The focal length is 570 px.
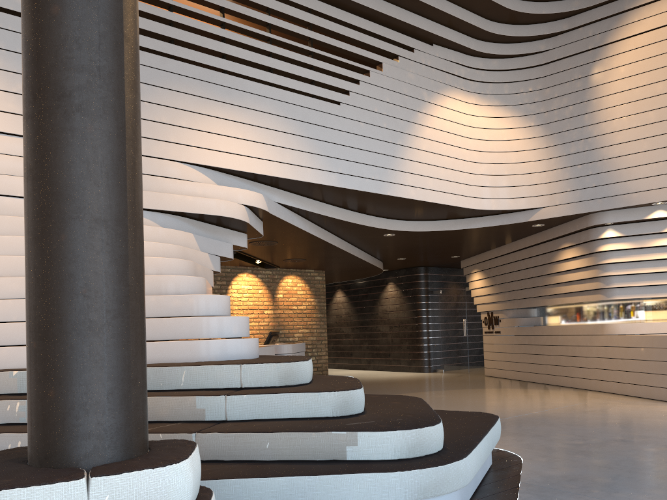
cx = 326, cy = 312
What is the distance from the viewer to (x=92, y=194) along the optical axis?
1.81m

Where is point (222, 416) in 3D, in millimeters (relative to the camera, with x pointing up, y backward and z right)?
(-662, -3624, -659)

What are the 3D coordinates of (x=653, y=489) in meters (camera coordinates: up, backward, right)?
(-1.16, -3.73, 2.12)

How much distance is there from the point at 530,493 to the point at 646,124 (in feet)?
20.7

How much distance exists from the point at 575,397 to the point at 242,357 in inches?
240

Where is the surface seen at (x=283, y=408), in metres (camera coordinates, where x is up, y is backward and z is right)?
(-0.61, -3.61, -0.27)

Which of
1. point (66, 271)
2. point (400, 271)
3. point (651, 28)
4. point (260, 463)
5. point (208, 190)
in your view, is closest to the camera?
point (66, 271)

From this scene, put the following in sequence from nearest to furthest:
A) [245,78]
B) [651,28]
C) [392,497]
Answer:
[392,497] < [245,78] < [651,28]

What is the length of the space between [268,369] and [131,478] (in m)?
2.21

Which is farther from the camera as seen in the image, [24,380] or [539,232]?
[539,232]

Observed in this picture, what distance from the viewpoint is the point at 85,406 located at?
1776 mm

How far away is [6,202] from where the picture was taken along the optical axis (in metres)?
4.82

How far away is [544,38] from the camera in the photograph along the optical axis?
864 cm

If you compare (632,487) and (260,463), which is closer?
(260,463)

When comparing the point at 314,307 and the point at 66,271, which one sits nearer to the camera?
the point at 66,271

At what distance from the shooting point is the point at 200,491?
2.10m

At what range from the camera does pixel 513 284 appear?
11378mm

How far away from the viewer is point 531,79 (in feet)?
28.8

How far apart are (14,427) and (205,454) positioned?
1400 millimetres

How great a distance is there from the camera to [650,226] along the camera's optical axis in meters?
8.17

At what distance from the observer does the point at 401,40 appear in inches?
311

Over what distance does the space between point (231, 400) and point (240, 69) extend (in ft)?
13.8

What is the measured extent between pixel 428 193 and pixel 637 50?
3.45 meters
